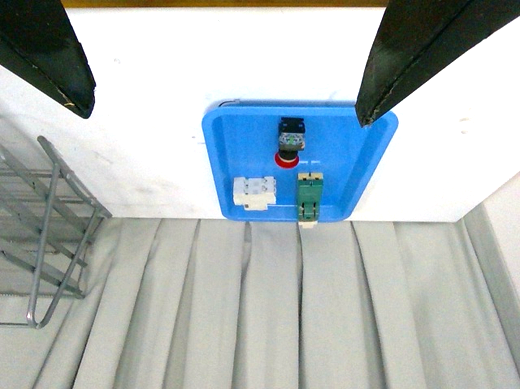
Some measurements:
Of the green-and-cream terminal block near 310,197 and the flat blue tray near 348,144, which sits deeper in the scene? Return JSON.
{"result": "green-and-cream terminal block"}

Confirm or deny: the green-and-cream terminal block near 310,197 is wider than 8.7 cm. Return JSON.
{"result": false}

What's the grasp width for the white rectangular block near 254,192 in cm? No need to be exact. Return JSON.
{"result_cm": 8}

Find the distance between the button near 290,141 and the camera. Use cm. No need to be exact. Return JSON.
{"result_cm": 47}

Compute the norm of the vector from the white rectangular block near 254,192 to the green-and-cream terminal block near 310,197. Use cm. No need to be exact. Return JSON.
{"result_cm": 11}

